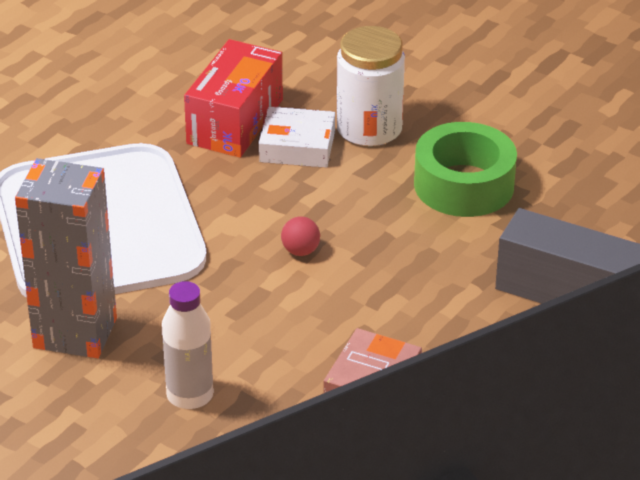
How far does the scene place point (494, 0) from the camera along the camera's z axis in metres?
2.526

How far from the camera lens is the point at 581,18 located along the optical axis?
98.22 inches

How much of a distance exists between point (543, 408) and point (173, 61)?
1.024 meters

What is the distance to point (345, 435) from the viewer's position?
1.413m

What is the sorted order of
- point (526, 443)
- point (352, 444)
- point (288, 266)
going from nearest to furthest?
point (352, 444), point (526, 443), point (288, 266)

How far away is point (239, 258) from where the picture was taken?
2130 millimetres

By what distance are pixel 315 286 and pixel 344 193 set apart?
0.163 meters

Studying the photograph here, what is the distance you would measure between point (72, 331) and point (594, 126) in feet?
2.303

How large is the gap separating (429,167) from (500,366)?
735mm

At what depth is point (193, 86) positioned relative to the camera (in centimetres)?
225.4

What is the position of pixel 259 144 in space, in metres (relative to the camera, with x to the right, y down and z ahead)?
(-0.069, -0.110, 2.245)

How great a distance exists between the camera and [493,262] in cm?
212.7

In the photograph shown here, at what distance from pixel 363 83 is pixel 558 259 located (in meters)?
0.342

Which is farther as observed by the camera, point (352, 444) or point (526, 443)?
point (526, 443)

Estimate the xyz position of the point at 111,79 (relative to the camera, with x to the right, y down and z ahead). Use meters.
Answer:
(-0.255, -0.196, 2.388)

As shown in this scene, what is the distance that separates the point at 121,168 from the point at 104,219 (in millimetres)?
300

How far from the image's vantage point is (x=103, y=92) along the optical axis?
7.765 ft

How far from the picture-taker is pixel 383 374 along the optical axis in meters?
1.399

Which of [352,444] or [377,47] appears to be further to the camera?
[377,47]

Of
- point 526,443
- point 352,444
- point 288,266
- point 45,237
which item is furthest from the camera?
point 288,266

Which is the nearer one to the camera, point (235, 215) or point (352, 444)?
point (352, 444)

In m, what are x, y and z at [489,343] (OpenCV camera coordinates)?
(0.125, 0.076, 1.440)

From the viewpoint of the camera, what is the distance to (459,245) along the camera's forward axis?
2149 mm
